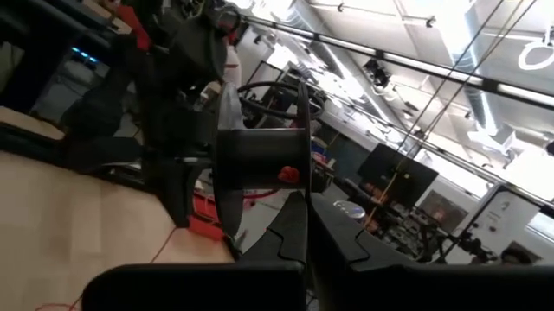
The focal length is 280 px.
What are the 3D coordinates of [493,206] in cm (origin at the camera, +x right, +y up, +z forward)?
(268.3, -61.9, 346.8)

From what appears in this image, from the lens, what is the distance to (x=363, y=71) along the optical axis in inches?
188.01

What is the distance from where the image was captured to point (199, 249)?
2.020 feet

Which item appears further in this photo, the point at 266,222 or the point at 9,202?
the point at 266,222

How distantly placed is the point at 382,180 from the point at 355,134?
2.483m

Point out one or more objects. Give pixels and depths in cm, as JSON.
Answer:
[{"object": "black spool", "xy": [260, 160], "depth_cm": 12.5}]

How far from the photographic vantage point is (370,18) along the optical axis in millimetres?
3691

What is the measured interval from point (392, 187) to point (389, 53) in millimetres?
1497

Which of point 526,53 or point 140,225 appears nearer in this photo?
point 140,225

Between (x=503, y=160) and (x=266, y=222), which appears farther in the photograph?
(x=503, y=160)

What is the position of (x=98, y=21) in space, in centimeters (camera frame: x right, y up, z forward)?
(-54.3, 40.7, 82.9)

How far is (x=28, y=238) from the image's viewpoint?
0.384 m

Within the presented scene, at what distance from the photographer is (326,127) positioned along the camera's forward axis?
16.655 feet

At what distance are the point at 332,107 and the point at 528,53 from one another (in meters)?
2.839

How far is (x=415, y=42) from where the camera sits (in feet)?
11.313

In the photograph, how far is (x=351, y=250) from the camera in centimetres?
6.1

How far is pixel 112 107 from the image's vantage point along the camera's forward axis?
1.803 ft

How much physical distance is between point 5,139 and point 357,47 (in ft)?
11.428
